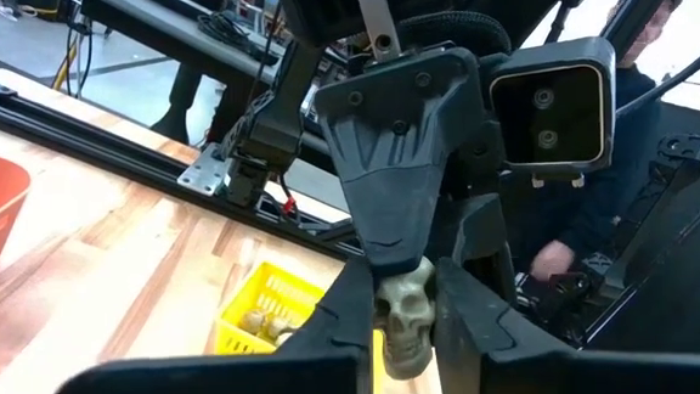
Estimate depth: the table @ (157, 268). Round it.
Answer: Approximately 16 in.
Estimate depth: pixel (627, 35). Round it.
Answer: Approximately 19 in.
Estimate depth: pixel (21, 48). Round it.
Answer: Approximately 108 in.
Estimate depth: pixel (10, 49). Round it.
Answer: Approximately 104 in.
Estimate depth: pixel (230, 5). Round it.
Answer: Approximately 44 in.
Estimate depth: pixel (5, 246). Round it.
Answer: Approximately 14 in.
